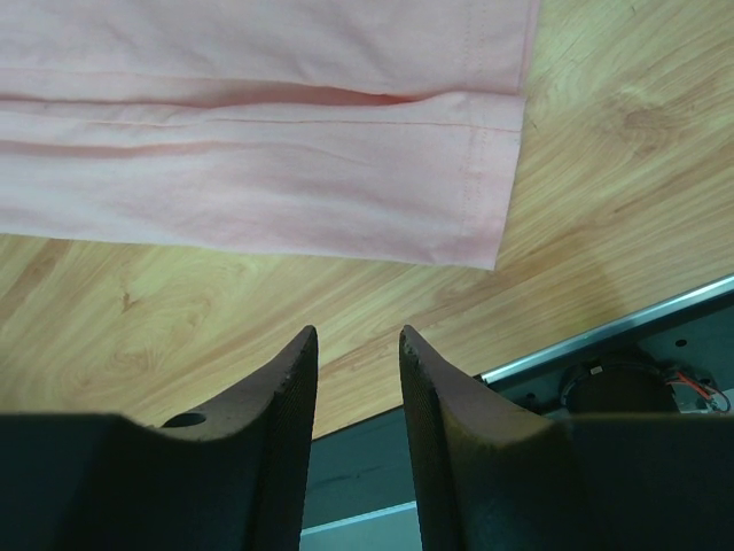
Prompt: Work out which of the hem @ (x=254, y=172) and the spot at (x=179, y=311) is closer to the camera.
(A) the spot at (x=179, y=311) (B) the hem @ (x=254, y=172)
Response: (B)

Prompt: Tell me the distance from the camera to the spot at (x=328, y=47).
(A) 22 cm (B) 39 cm (C) 70 cm (D) 125 cm
Response: (A)

Prompt: What is the distance between the camera and the spot at (x=31, y=349)?
(A) 40 cm (B) 12 cm (C) 27 cm (D) 18 cm
Response: (A)

Prompt: what depth is the spot at (x=450, y=54) at
(A) 52 cm (B) 21 cm (C) 33 cm
Response: (B)

